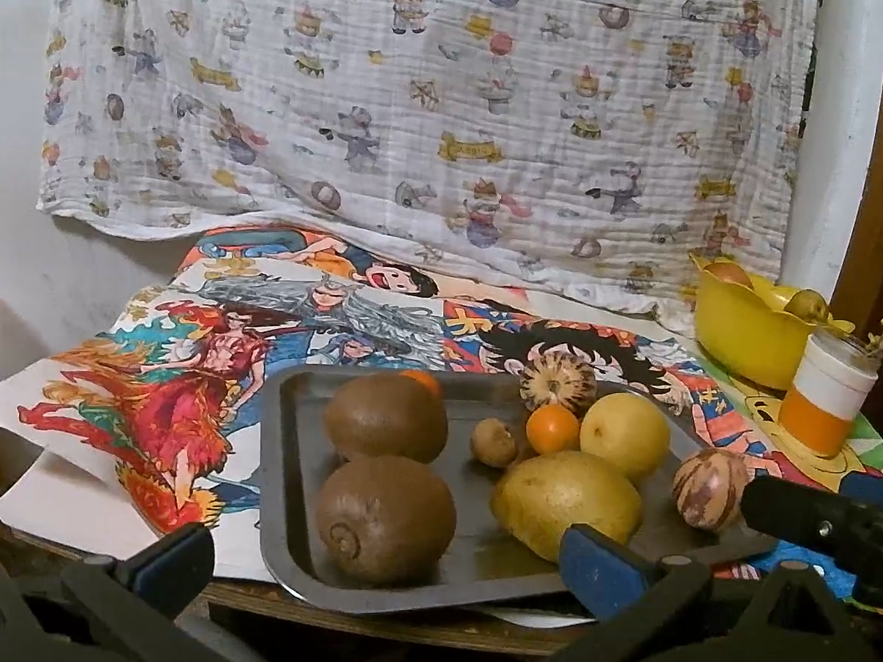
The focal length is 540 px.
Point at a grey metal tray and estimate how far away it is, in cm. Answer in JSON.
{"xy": [281, 475], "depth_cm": 25.4}
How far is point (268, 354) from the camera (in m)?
0.378
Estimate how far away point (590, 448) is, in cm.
30.0
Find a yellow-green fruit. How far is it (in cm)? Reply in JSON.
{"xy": [565, 504], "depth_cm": 22.5}
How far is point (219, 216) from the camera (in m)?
0.612
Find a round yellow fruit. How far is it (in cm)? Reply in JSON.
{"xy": [623, 435], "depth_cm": 29.1}
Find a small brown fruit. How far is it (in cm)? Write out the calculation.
Location: (493, 440)
Edge pixels: (471, 454), (515, 435)
Size in the image = sqrt((515 - 471)^2 + (454 - 435)^2) = 48 px
True size ≈ 2.8 cm
Distance = focal length * true size / size in the image = 540 * 2.8 / 48 = 31.5 cm
